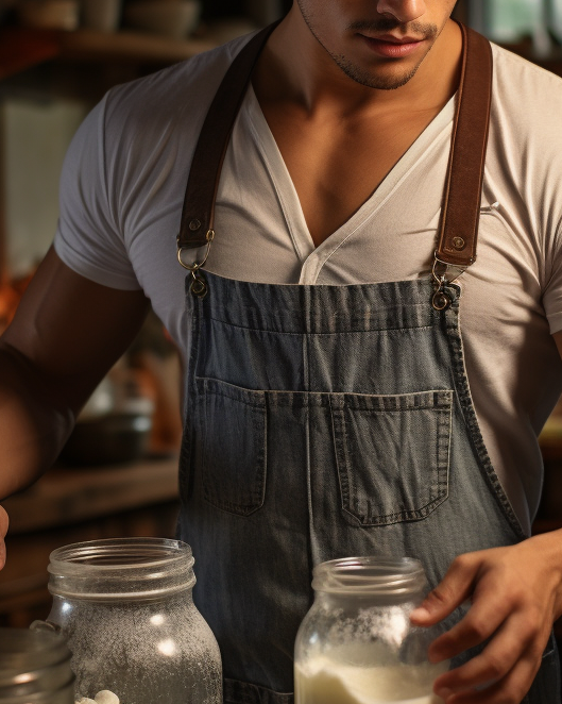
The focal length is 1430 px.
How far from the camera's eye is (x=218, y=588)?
168cm

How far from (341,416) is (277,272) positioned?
0.19 meters

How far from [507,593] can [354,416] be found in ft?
1.46

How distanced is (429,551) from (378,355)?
0.23 metres

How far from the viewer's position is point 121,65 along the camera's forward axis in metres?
4.40

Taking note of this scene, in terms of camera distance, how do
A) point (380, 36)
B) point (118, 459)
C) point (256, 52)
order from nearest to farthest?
1. point (380, 36)
2. point (256, 52)
3. point (118, 459)

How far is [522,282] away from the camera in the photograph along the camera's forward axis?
1.61 metres

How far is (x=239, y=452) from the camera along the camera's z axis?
1.67 meters

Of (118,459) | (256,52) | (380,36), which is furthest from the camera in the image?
(118,459)

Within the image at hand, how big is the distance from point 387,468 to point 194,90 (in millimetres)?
555

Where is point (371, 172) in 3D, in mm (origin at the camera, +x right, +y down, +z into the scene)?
(106, -211, 1676)

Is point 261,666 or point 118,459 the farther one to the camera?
point 118,459

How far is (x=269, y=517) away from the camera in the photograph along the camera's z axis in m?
1.64

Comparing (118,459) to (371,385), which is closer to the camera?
(371,385)

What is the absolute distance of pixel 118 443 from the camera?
3.64 metres

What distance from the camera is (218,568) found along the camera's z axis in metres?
1.68

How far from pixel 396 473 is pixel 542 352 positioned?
0.23 meters

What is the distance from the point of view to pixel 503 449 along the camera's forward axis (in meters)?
1.66

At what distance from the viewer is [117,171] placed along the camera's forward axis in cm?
179

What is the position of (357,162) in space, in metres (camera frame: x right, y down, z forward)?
(0.09, -0.23, 1.69)

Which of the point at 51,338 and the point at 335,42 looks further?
the point at 51,338

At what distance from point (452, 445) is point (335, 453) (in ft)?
0.43

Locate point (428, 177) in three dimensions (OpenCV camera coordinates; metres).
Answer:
(0.17, -0.20, 1.63)
